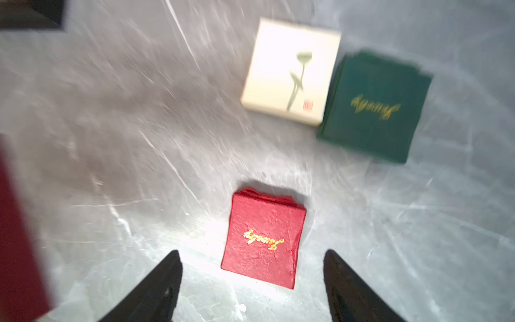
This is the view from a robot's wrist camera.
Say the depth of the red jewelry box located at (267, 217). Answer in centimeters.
20.4 cm.
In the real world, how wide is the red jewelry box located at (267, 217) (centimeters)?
8.0 cm.
